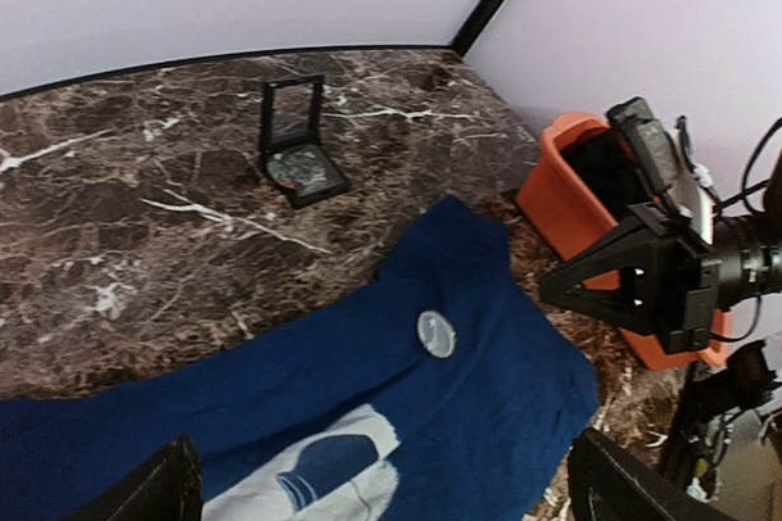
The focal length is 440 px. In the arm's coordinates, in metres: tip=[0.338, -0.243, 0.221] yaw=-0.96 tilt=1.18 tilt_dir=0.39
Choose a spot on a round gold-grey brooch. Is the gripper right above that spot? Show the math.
Round gold-grey brooch: pixel (437, 336)
Spot straight below the gripper: (250, 502)
Gap right in the picture ≈ 0.144 m
Gap up in the picture ≈ 0.147 m
Picture right, in the arm's axes = (cos(yaw), sin(yaw)) = (cos(-0.96), sin(-0.96)) = (0.574, -0.819)
Picture up, in the arm's axes = (-sin(yaw), cos(yaw)) = (0.819, 0.574)
Move = gap right · picture right + gap up · picture up = 0.144 · (0.574, -0.819) + 0.147 · (0.819, 0.574) = (0.203, -0.034) m
Goal = tip + move = (0.338, -0.243) + (0.203, -0.034) = (0.541, -0.277) m
Distance to move = √(0.203² + (-0.034)²) = 0.206 m
Lined up (within 0.02 m)? 0.206 ≥ 0.02, so no
